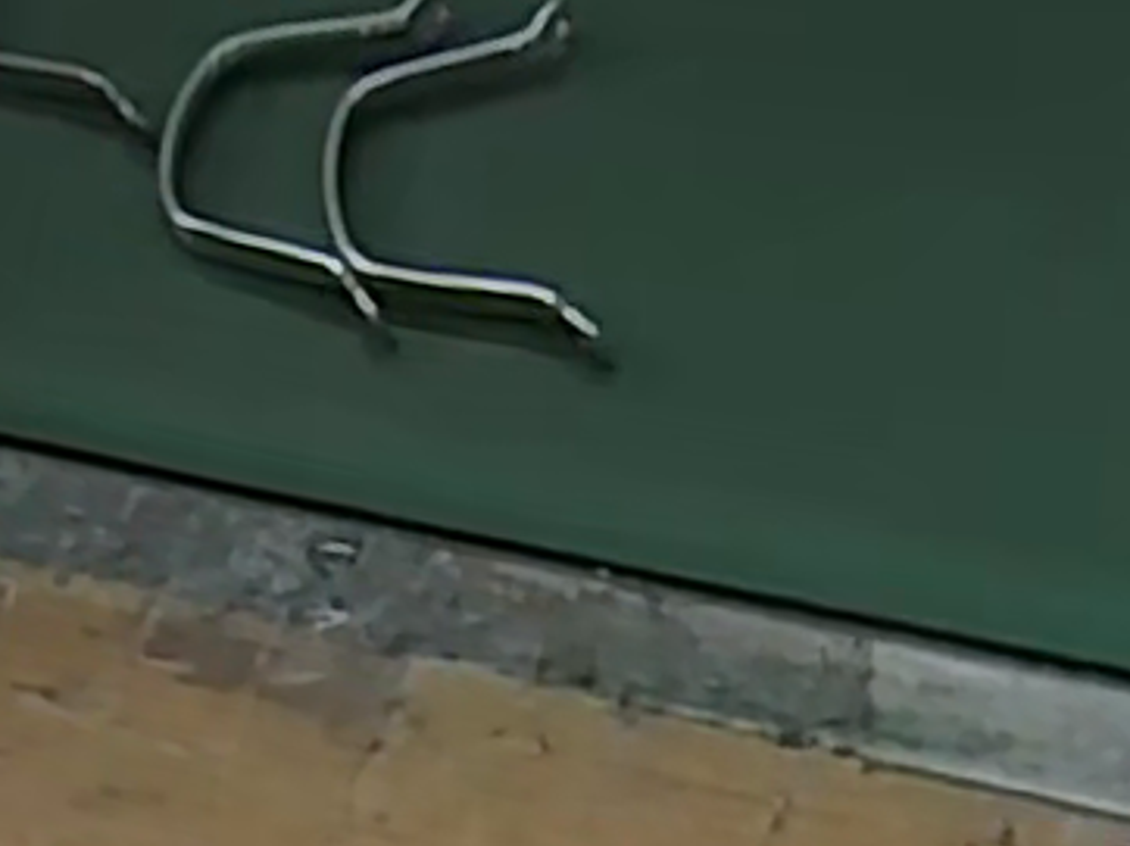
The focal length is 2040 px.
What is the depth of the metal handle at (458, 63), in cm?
55.6
